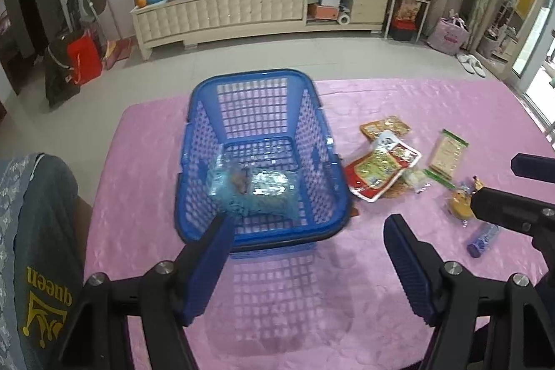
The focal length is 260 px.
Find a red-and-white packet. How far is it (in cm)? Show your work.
Location: (371, 174)
Endpoints: (367, 153), (394, 182)
Apparent size = sqrt((394 - 367)^2 + (182 - 153)^2) = 40 px
True size: about 6.3 cm
Distance from the camera = focal length * true size / apparent size = 260 * 6.3 / 40 = 41.0 cm
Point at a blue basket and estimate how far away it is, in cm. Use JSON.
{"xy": [267, 118], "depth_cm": 41.4}
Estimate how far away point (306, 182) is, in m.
0.374
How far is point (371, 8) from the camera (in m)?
1.494
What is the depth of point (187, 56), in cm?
137.0
